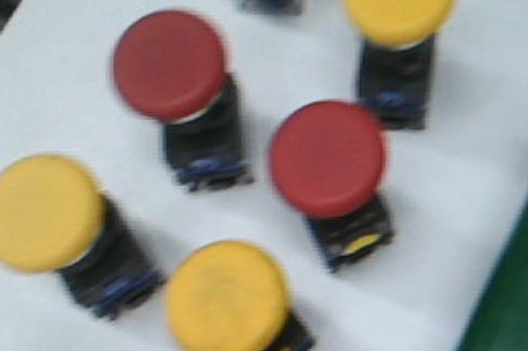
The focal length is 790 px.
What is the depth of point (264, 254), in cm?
24.4
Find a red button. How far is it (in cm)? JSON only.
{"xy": [329, 148], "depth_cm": 25.0}
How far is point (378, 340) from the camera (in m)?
0.31
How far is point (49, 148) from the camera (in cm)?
33.7
